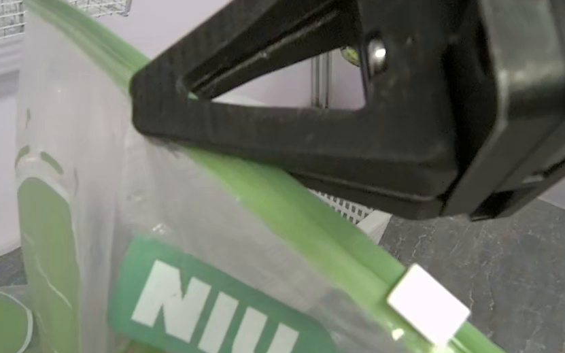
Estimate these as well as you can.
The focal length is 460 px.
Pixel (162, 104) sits 11.1 cm from the camera.
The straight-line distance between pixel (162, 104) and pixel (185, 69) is 1.0 cm.
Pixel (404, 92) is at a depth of 8.1 cm.
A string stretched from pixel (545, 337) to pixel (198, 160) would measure 48.0 cm.
